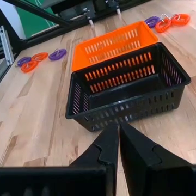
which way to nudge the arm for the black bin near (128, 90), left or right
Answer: Right.
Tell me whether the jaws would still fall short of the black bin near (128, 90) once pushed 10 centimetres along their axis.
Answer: Yes.
